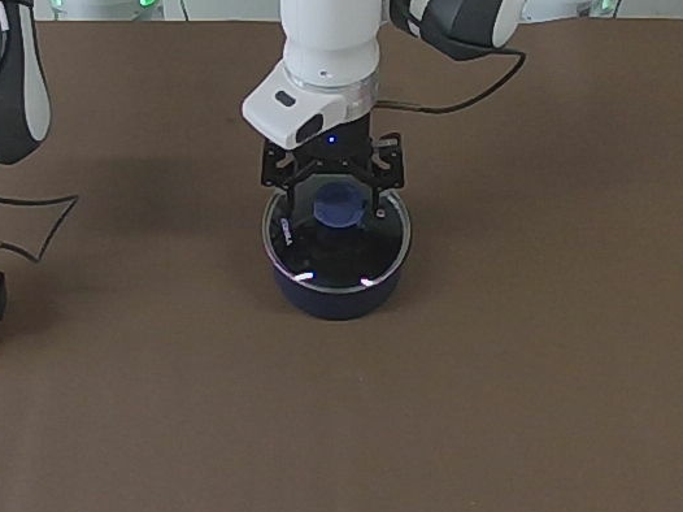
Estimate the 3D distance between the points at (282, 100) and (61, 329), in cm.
42.9
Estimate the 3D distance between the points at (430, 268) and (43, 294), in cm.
47.3
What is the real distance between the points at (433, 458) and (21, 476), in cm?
43.5
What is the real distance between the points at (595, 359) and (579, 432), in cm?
9.1
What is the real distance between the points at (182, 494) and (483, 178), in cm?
54.5
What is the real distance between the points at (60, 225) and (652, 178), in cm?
78.1
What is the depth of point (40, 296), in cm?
96.0
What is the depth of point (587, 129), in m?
1.119
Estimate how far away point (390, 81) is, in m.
1.175
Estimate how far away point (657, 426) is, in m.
0.876
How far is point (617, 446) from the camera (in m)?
0.862
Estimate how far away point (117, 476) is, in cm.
84.0
